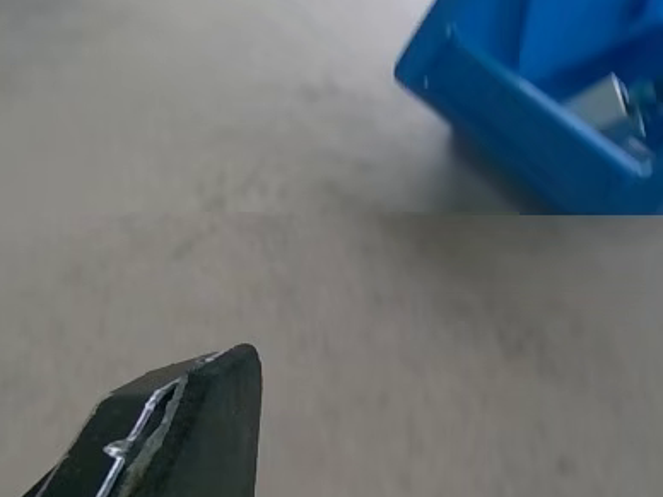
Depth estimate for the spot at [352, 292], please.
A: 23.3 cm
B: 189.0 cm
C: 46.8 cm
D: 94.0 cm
A: 23.3 cm
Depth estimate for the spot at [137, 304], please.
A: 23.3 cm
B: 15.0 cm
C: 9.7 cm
A: 23.3 cm
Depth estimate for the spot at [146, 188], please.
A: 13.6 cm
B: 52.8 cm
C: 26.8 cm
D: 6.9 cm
C: 26.8 cm
